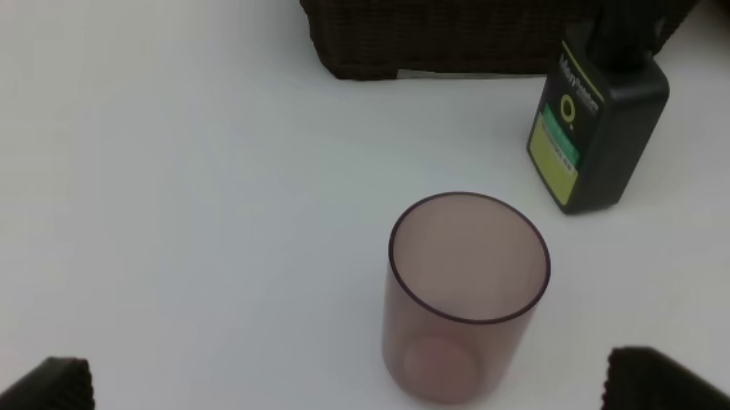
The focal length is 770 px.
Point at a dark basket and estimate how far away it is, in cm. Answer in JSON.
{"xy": [346, 18], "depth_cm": 47.9}
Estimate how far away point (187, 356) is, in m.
0.39
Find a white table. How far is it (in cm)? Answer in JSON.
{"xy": [104, 132], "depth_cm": 49.7}
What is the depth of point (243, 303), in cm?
41.6
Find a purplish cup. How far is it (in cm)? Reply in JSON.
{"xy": [468, 299], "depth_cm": 39.6}
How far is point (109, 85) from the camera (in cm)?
52.7
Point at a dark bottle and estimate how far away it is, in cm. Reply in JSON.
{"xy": [597, 121], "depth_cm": 40.3}
